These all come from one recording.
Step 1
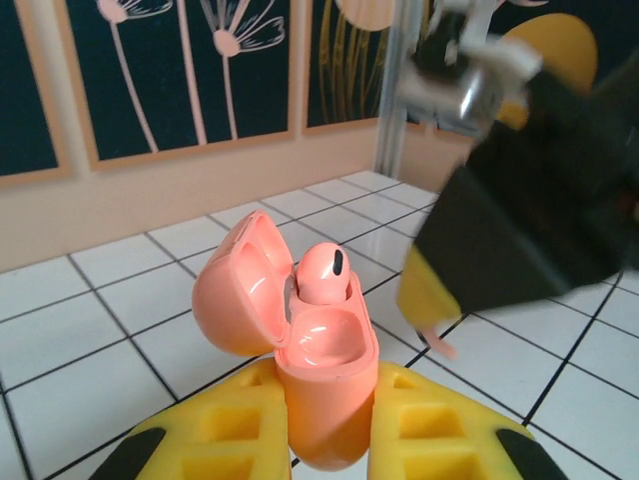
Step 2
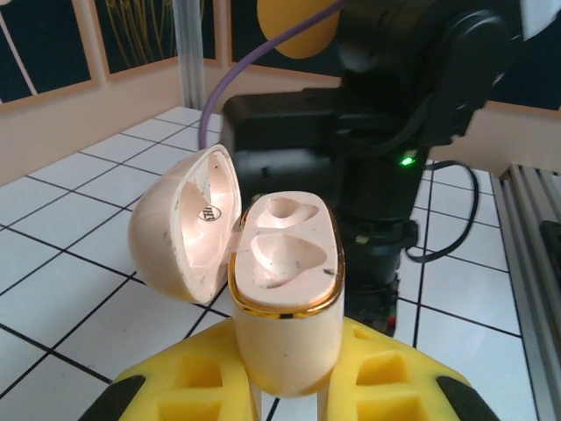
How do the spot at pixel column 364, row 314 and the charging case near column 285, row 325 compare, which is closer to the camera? The charging case near column 285, row 325 is closer to the camera.
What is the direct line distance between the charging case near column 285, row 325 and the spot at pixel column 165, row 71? Estimated: 32.9 inches.
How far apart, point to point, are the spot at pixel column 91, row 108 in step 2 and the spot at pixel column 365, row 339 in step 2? Best guess: 27.2 inches.
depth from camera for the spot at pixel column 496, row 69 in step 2 Roughly 6.1 inches from the viewpoint.
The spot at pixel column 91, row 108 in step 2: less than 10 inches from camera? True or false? false
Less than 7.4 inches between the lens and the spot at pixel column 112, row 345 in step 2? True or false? false
